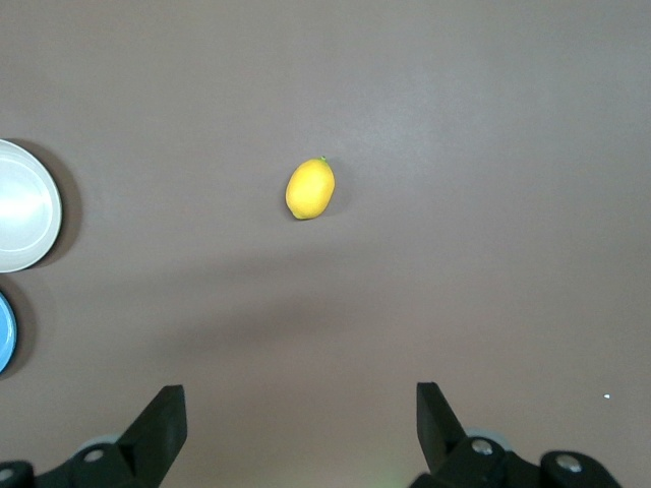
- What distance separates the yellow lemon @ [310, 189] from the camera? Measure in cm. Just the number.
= 52.9
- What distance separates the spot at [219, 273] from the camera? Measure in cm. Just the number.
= 60.5
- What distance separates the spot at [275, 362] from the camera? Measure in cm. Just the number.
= 62.8
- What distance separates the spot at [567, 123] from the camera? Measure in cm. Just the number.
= 56.0
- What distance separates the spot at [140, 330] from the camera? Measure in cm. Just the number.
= 62.3
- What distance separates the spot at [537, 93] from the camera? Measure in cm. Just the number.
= 55.3
